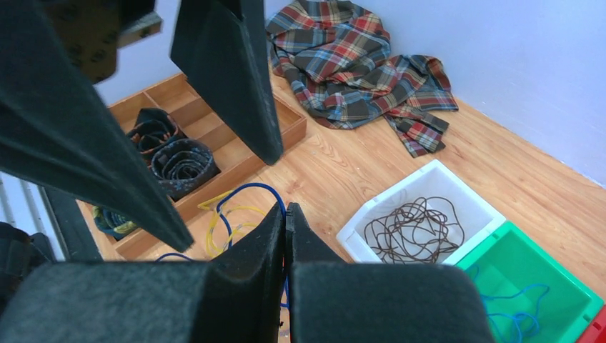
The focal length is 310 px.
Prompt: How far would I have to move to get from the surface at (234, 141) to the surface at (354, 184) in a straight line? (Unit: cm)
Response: Just about 22.5 cm.

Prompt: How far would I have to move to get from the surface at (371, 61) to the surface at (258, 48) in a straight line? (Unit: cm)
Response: Just about 58.5 cm.

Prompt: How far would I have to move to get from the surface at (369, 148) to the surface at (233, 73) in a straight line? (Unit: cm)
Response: Just about 45.3 cm.

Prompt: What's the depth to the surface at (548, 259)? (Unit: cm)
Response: That's 36.0 cm.

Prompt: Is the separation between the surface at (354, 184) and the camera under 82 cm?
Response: Yes.

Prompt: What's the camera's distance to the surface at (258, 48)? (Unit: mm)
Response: Estimated at 128 mm.

